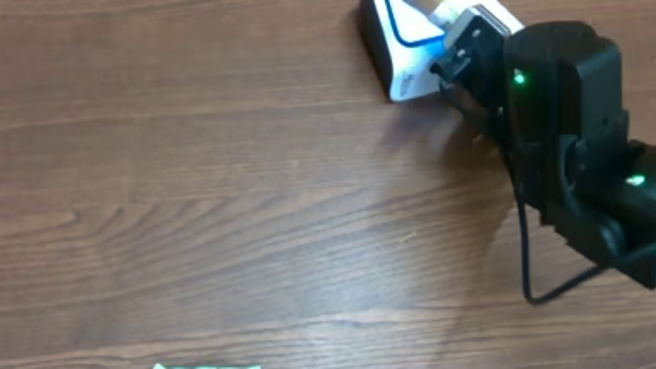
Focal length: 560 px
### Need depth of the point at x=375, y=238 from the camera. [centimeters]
52.6 centimeters

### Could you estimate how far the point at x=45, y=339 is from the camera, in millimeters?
468 millimeters

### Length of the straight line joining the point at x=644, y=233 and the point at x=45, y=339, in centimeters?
46.1 centimeters

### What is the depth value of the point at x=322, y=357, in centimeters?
48.1 centimeters

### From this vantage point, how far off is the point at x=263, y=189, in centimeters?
53.4 centimeters

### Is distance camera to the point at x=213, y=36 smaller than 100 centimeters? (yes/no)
Yes

